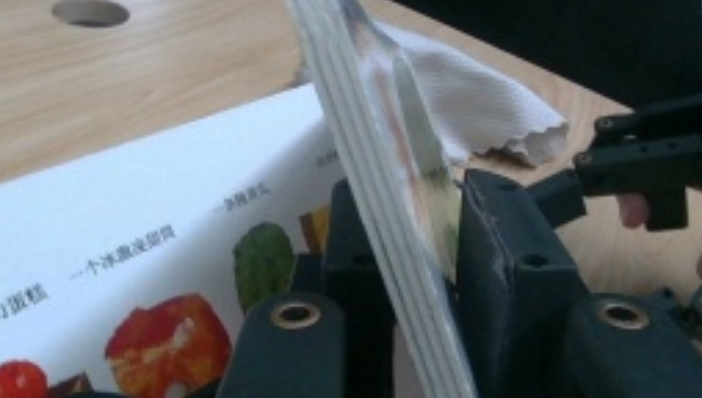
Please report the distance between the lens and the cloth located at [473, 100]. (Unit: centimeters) approx. 35.9 centimeters
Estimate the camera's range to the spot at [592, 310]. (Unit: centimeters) approx. 7.0 centimeters
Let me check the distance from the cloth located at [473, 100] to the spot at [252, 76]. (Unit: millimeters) approx. 145 millimeters
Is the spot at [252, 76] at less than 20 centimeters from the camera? no
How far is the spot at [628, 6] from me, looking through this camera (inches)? approx. 45.5 inches
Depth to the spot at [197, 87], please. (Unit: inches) approx. 14.6 inches
